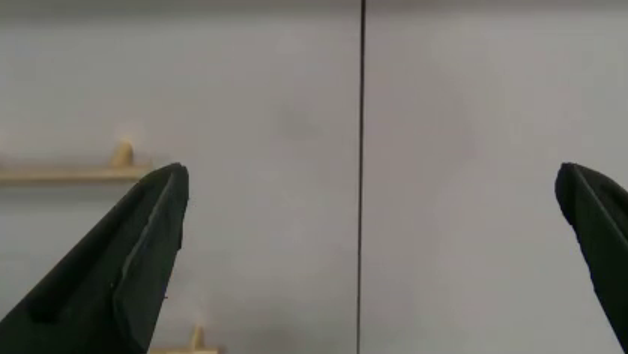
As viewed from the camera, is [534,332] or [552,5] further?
[534,332]

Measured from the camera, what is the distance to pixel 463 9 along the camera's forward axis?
0.255 metres

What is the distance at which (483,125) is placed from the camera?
0.308 meters

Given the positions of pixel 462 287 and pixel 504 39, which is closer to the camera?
pixel 504 39

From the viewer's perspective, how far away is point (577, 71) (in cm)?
27.8

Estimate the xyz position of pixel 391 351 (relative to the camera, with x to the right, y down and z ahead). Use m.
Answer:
(0.084, 0.185, 0.512)

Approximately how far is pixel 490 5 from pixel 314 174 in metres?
0.154

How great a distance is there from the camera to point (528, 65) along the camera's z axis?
0.277m

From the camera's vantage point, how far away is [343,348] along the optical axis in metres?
0.507

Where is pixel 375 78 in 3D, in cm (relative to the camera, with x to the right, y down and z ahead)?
(3.7, -5.7, 28.6)

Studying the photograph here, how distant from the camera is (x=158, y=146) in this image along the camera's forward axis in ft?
1.061

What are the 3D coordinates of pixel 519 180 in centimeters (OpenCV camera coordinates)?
(14.6, 0.3, 34.1)

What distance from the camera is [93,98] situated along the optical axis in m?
0.298

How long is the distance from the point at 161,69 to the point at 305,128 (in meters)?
0.090

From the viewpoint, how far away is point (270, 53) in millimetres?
276

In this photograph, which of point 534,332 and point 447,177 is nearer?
point 447,177

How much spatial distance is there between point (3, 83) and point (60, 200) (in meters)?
0.097

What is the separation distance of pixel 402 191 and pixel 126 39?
200 mm

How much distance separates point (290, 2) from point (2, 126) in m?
0.198

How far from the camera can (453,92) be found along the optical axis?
29.2 cm

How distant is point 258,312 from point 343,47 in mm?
281
